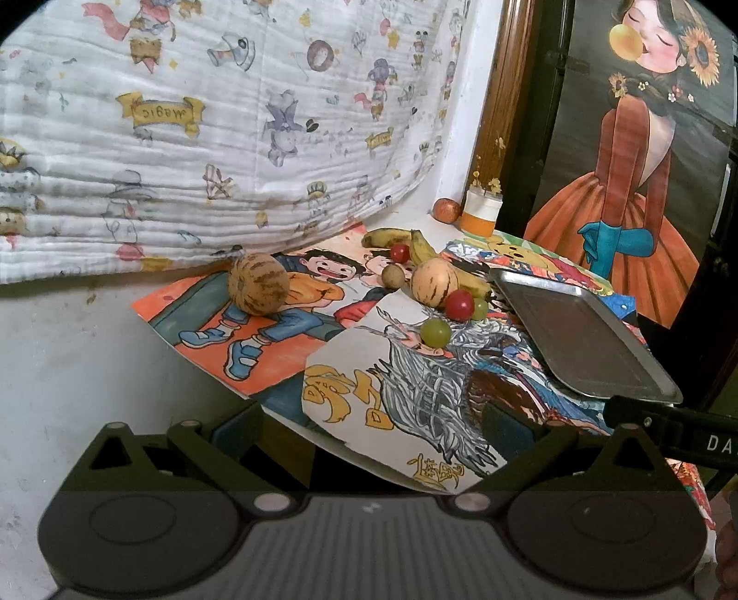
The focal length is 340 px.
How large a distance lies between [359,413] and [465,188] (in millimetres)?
747

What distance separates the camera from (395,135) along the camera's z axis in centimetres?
45.1

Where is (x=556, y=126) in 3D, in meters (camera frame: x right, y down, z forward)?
(0.541, -0.569, 0.779)

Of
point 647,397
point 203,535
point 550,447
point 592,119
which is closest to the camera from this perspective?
point 203,535

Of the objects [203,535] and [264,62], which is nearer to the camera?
[203,535]

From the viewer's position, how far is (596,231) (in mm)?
838

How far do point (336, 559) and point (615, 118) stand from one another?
1137mm

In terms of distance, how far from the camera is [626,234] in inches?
31.10

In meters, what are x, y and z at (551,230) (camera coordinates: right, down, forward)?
(0.547, -0.273, 0.911)

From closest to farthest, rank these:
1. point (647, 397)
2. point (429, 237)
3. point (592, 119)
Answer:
point (647, 397) → point (429, 237) → point (592, 119)

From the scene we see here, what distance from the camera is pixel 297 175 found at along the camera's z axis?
32.1 cm

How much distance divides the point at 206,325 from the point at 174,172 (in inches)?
4.81

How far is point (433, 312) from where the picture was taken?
0.348 meters

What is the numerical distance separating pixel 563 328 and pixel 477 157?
51.3 cm

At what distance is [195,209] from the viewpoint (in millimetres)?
239

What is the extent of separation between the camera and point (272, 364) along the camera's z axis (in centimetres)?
22.7

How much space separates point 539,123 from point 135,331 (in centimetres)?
107.3

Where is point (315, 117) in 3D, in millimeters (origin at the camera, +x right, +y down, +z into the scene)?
(-57, -206, 301)

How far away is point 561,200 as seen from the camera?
862mm

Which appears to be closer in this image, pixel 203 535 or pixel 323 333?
pixel 203 535

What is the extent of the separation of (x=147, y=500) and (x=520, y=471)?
81 millimetres

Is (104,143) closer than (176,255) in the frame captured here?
Yes

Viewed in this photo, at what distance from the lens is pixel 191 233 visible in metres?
0.249
